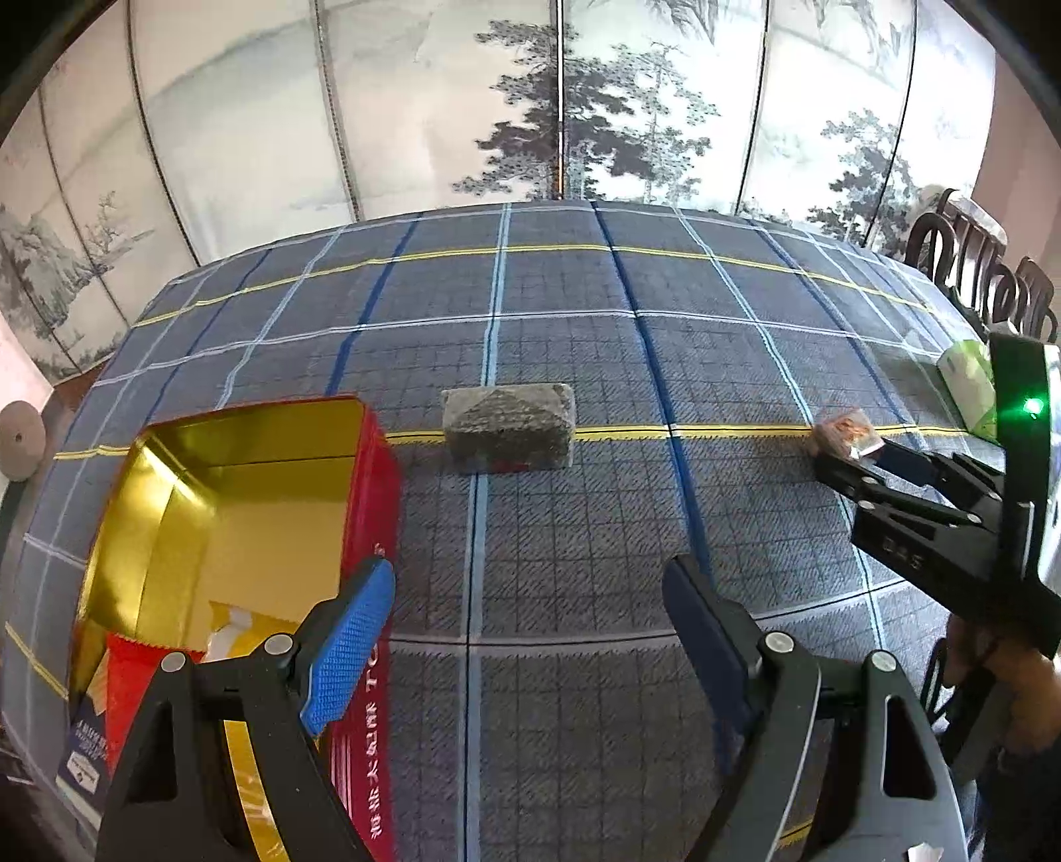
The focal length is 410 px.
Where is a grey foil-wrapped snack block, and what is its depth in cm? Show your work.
Location: (499, 429)
Edges: (444, 432), (574, 424)
Apparent span = sqrt((574 - 444)^2 + (432 - 424)^2) = 130 px
True span ≈ 5.7 cm
Distance from the camera = focal length * true span / apparent span = 410 * 5.7 / 130 = 18.0 cm
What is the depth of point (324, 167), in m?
0.692
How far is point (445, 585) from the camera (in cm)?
17.0
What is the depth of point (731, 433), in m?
0.214
